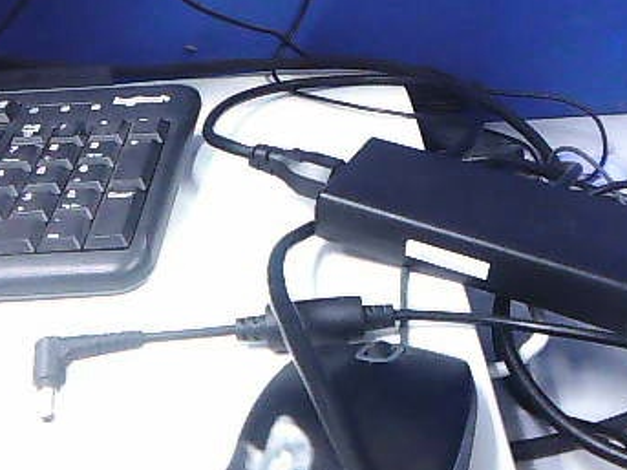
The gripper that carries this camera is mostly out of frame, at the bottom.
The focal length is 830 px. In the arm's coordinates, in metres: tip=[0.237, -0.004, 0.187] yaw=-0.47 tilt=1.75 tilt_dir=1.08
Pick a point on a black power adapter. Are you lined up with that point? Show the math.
Black power adapter: pixel (483, 224)
Going straight down, the gripper lands: below the image
Offset right in the image ≈ 0.055 m
Offset up in the image ≈ 0.215 m
Image right, in the arm's axes = (cos(yaw), sin(yaw)) = (cos(-0.47), sin(-0.47)) = (0.892, -0.453)
Image up, in the arm's axes = (-sin(yaw), cos(yaw)) = (0.453, 0.892)
Move = offset right · image right + offset up · image up = 0.055 · (0.892, -0.453) + 0.215 · (0.453, 0.892) = (0.146, 0.167) m
Target = tip + move = (0.237, -0.004) + (0.146, 0.167) = (0.383, 0.163) m
Distance to move = √(0.146² + 0.167²) = 0.222 m
Lined up (within 0.02 m)? 0.222 ≥ 0.02, so no
